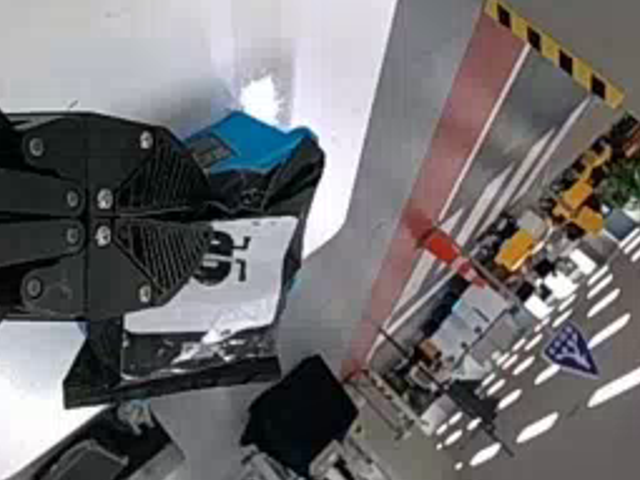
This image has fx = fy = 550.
Does the point at column 309, row 13 or the point at column 1, row 81 sit farther from the camera? Reply in plain English. -> As for the point at column 309, row 13 and the point at column 1, row 81, the farther away is the point at column 309, row 13.
Report the depth value at the point at column 342, row 26. Reply in plain English. -> The camera sees the point at column 342, row 26 at a depth of 20.7 inches.
Depth to the point at column 209, row 111, please. Reply in plain English. -> The point at column 209, row 111 has a depth from the camera of 19.1 inches.
I want to know how far the point at column 498, row 348 is from the camera. Reply in plain English. -> The distance between the camera and the point at column 498, row 348 comes out to 364.9 inches.
I want to know how far the point at column 510, row 194 is from the camera. Reply in plain English. -> In camera coordinates, the point at column 510, row 194 has a depth of 282.5 inches.
How far is the point at column 309, row 13 to the point at column 342, row 26? Reply in plain English. -> distance from the point at column 309, row 13 to the point at column 342, row 26 is roughly 2.2 inches
For this image, determine the depth of the point at column 377, row 456. Reply in plain English. -> The point at column 377, row 456 appears at a camera distance of 292.6 inches.
